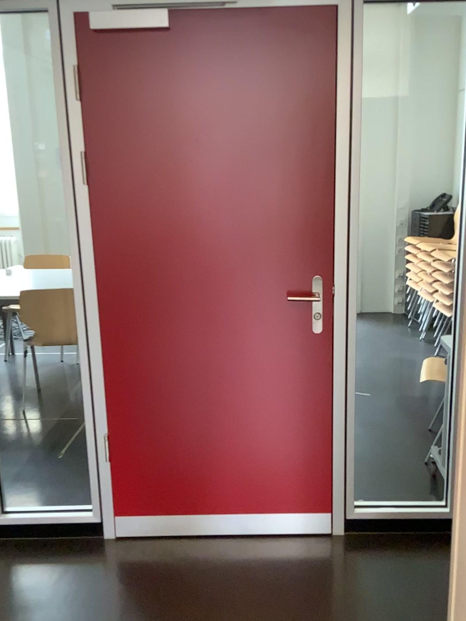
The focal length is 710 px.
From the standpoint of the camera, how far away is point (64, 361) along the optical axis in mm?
4532

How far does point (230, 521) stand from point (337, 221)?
1.32 metres

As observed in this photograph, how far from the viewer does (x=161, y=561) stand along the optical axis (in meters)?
2.86

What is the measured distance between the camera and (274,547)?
9.56 feet

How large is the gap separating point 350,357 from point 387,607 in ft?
3.06

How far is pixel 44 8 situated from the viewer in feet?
8.46

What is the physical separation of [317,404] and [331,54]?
1335 mm

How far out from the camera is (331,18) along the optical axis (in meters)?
2.55

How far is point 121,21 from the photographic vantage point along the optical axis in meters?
2.58

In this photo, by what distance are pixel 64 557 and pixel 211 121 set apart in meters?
1.84

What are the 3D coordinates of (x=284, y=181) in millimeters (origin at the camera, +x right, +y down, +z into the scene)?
(195, -487, 2690)

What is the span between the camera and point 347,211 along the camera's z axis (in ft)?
8.71

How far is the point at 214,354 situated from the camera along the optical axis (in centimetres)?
283

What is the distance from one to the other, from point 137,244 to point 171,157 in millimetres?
356

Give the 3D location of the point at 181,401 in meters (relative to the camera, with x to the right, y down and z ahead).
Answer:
(-0.21, 0.37, 2.88)

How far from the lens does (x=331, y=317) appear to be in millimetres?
2754

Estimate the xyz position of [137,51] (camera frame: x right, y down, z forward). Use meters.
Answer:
(-0.35, -0.94, 2.62)

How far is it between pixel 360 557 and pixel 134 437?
1049mm
